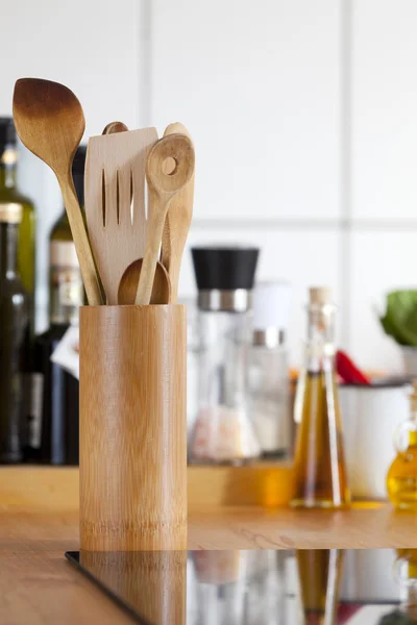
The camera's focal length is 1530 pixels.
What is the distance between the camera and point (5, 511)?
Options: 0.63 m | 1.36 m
1.36 m
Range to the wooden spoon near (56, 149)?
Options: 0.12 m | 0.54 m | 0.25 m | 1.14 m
1.14 m
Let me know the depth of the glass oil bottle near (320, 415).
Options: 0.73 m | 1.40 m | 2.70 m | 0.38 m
1.40 m
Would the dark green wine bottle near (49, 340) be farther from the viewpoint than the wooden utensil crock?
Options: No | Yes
Yes
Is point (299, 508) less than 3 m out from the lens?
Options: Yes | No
Yes
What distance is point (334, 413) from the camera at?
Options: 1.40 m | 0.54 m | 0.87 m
1.40 m
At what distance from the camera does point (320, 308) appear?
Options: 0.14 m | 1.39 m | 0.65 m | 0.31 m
1.39 m
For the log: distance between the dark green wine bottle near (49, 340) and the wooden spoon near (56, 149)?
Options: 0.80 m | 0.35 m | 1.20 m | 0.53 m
0.35 m
